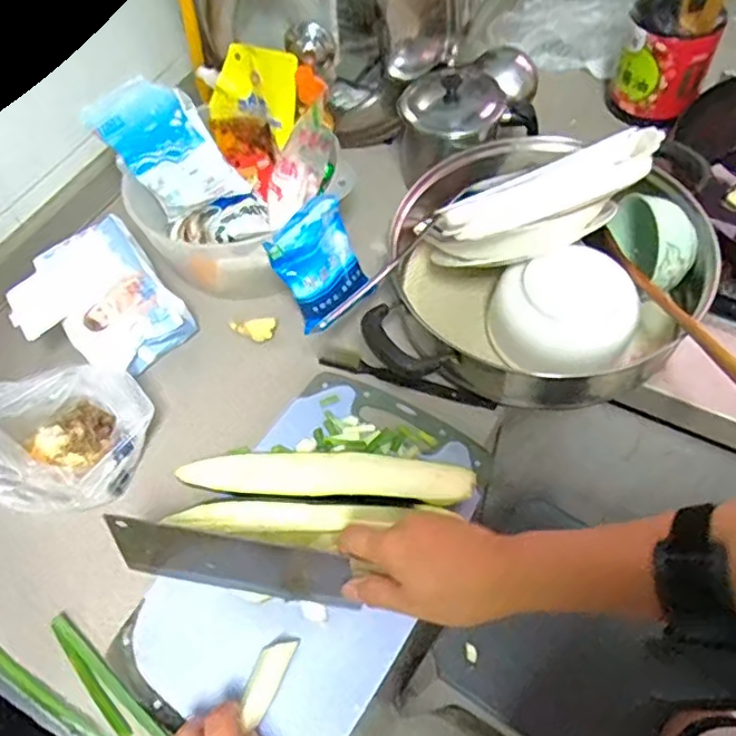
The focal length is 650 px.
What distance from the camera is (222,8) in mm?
730

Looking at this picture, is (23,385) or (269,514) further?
(23,385)

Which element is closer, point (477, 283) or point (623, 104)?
point (477, 283)

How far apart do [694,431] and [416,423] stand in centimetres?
29.5

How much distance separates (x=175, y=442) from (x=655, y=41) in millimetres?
710

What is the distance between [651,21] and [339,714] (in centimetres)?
80.6

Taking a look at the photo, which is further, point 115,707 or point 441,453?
point 441,453

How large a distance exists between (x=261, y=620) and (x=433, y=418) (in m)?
0.246

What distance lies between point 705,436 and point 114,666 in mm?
604

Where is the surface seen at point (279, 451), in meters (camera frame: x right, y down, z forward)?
(-0.086, 0.081, 0.627)

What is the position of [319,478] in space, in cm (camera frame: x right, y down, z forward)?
(-4.4, 10.1, 58.9)

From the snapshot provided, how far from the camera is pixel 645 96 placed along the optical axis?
81.6cm

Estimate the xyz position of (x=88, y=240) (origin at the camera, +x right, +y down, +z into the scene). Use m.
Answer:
(-0.301, -0.138, 0.697)

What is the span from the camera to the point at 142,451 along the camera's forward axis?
0.647 meters

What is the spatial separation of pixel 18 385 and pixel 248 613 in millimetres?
317

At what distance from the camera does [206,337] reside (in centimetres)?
72.7

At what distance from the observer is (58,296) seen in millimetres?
673

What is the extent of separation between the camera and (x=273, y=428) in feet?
2.124

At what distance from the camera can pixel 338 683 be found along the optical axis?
52.4 centimetres

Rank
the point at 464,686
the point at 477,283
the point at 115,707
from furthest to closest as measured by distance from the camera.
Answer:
the point at 464,686
the point at 477,283
the point at 115,707

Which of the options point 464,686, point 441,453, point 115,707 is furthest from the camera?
point 464,686

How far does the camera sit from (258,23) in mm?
800

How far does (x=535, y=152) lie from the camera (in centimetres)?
73.1
